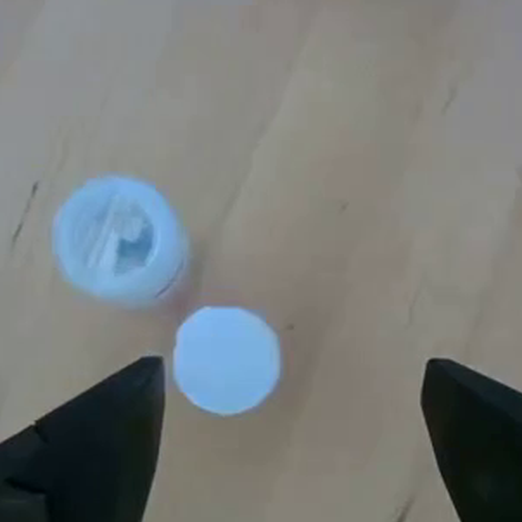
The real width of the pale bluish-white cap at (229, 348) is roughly 2.6cm.
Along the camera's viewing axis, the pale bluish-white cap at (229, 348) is 13.7cm out.
